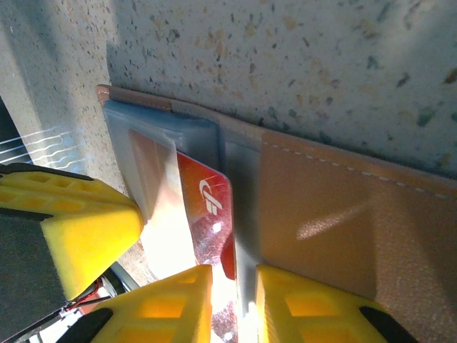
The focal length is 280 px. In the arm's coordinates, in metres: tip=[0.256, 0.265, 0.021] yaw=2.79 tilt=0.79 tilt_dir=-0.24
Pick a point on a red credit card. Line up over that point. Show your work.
Red credit card: pixel (212, 215)
Where the gripper would land: (233, 278)
Gap right in the picture ~ -0.008 m
Gap up in the picture ~ 0.024 m
Picture right, in the arm's axes = (cos(yaw), sin(yaw)) = (cos(2.79), sin(2.79)) = (-0.939, 0.344)
Picture up, in the arm's axes = (-sin(yaw), cos(yaw)) = (-0.344, -0.939)
Move = gap right * picture right + gap up * picture up = -0.008 * (-0.939, 0.344) + 0.024 * (-0.344, -0.939) = (-0.001, -0.025) m
Target = tip + move = (0.256, 0.265) + (-0.001, -0.025) = (0.255, 0.240) m
Distance to move = sqrt((-0.001)**2 + (-0.025)**2) = 0.025 m
Already lined up (within 0.02 m)? 0.025 >= 0.02, so no
